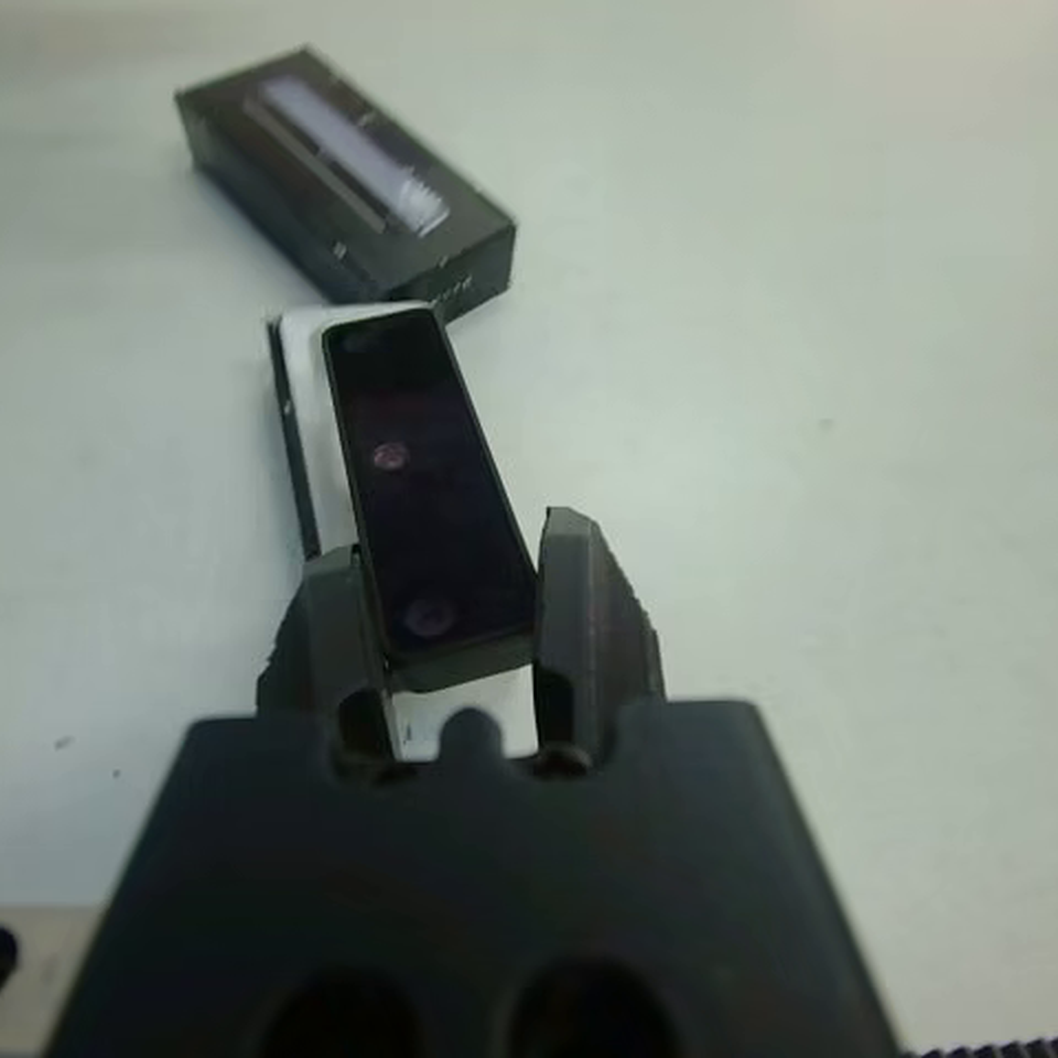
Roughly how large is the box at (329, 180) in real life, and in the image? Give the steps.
Physical size ≈ 11.3 cm
Edge pixels: (215, 82), (476, 306)
Size in the image = √((476 − 215)² + (306 − 82)²) = 344 px
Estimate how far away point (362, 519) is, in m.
0.14
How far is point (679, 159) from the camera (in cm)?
26.1
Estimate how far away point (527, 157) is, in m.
0.25
